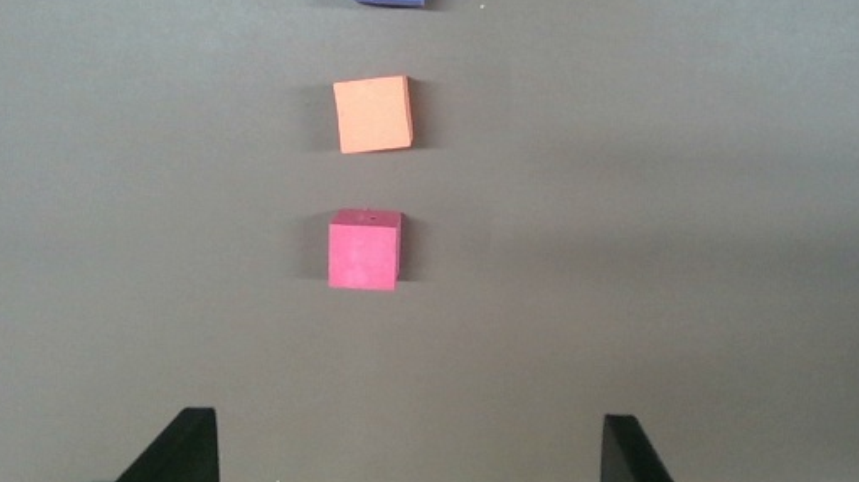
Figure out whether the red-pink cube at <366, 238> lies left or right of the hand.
left

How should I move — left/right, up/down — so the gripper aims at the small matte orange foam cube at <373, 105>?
left 5.6 cm / up 11.1 cm

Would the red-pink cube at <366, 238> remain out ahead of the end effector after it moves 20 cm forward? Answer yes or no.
yes

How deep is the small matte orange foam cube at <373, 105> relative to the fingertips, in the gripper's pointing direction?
roughly 38.9 cm

